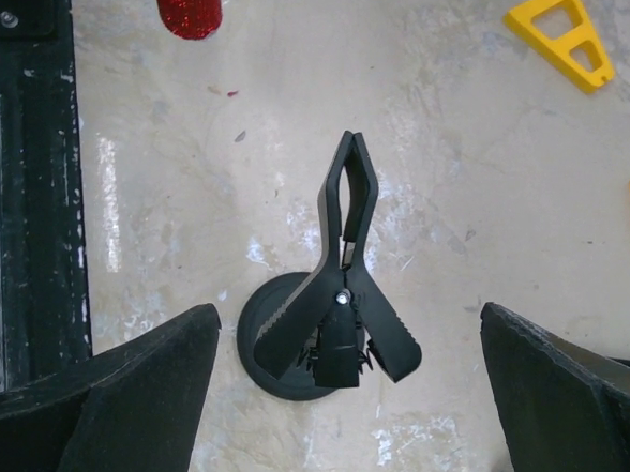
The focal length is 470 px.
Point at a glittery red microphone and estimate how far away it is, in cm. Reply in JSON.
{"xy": [197, 18], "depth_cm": 28.1}
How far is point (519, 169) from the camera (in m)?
0.48
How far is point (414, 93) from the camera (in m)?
0.48
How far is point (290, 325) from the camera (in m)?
0.14
